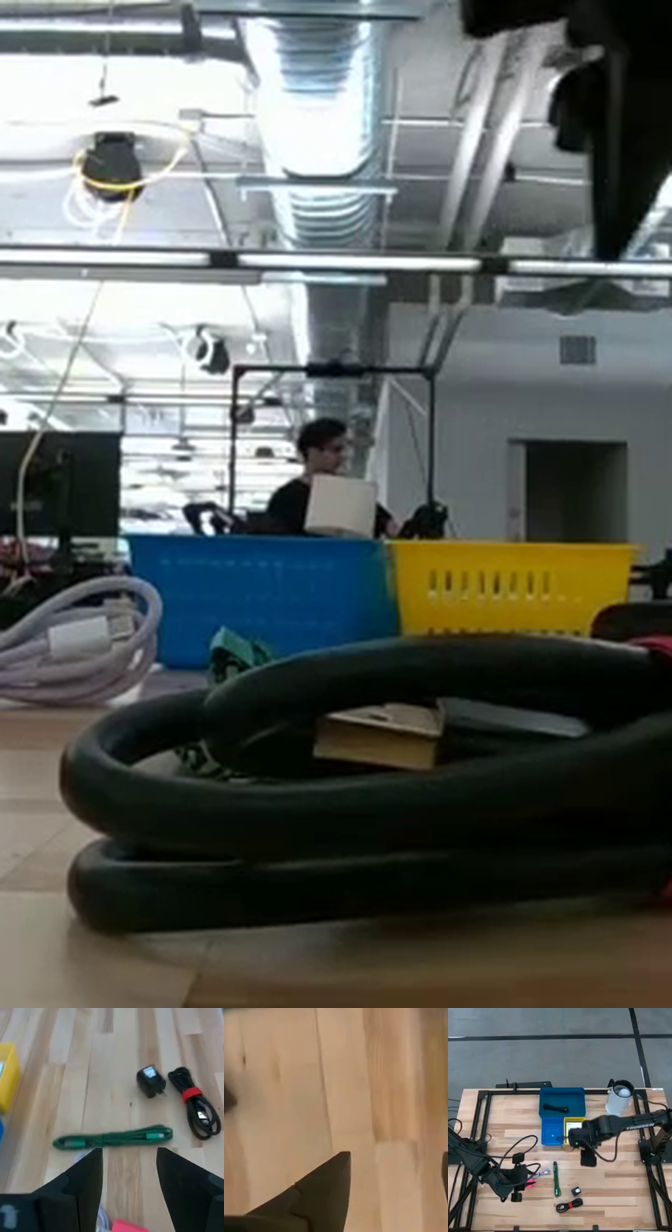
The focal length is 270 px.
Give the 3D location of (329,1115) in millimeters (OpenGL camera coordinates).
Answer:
(-6, 4, -280)

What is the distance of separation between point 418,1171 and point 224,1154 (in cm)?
20.4

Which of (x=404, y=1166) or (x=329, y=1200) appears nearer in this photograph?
(x=329, y=1200)

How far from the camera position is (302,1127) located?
28.6cm

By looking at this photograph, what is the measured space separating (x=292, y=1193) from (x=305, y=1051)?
22.0 centimetres

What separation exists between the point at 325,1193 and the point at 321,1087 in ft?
0.697

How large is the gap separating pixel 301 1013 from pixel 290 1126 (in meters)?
0.113

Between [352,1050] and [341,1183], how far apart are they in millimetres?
201

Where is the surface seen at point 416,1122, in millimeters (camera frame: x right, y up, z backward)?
(83, -3, -270)

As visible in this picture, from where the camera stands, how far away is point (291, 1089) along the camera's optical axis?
28.1 centimetres

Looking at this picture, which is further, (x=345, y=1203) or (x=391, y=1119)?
(x=391, y=1119)

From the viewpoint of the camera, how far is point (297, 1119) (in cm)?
28.5

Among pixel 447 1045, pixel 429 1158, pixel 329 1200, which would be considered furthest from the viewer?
pixel 429 1158

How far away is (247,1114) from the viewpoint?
291 mm

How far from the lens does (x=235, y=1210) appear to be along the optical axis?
31.1 cm

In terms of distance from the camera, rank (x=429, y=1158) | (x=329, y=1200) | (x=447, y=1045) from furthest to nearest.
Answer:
(x=429, y=1158), (x=447, y=1045), (x=329, y=1200)

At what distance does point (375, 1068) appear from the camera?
10.50 inches

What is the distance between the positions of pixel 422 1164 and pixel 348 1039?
0.148 m

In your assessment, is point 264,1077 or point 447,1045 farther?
point 264,1077

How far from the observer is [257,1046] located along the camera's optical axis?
0.278 metres

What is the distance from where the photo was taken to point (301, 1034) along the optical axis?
27.0 cm

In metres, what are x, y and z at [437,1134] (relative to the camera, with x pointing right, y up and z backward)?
(0.105, -0.015, -0.270)

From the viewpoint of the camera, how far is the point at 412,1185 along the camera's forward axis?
0.282 meters
